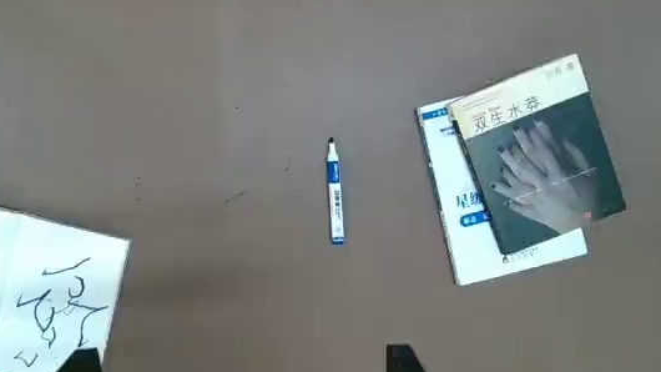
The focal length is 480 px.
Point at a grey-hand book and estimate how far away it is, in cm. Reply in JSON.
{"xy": [543, 171], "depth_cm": 60.1}
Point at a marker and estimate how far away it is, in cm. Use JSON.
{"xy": [336, 192], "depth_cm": 61.7}
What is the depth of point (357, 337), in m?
0.638
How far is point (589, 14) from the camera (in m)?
0.614
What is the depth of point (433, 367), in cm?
64.1
